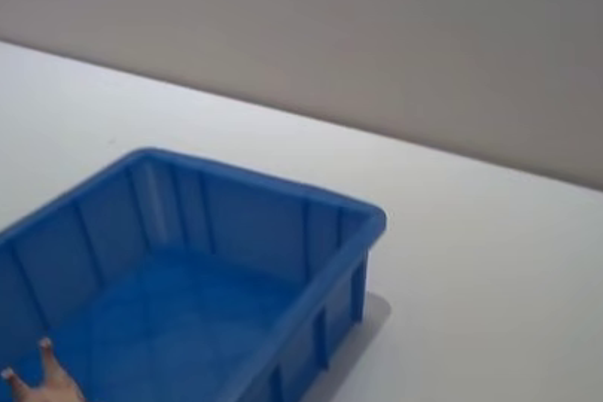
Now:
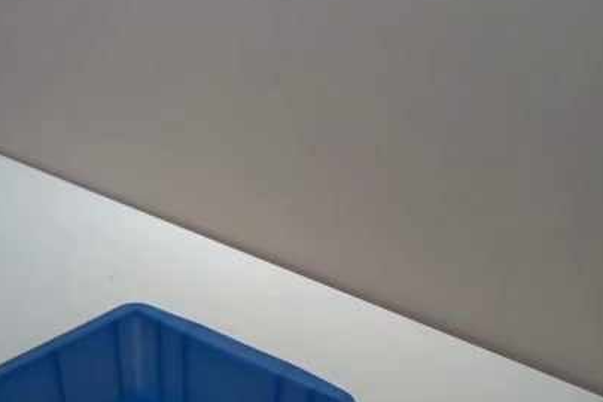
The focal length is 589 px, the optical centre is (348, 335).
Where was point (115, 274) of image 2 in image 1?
[120, 139]
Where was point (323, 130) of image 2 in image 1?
out of view
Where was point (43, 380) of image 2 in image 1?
[69, 232]
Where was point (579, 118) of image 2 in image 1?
out of view
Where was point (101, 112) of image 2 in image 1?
out of view
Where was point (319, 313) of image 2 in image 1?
[334, 152]
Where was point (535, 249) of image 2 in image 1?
[558, 44]
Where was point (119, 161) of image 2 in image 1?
[101, 21]
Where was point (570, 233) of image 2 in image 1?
[598, 18]
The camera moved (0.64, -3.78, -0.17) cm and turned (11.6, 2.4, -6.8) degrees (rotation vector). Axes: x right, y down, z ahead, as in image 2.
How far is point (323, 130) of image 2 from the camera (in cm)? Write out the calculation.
In image 1: out of view, so can't triangulate
Depth ≈ 56.1 cm
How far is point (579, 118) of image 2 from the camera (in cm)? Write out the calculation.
In image 1: out of view, so can't triangulate
Depth ≈ 44.8 cm
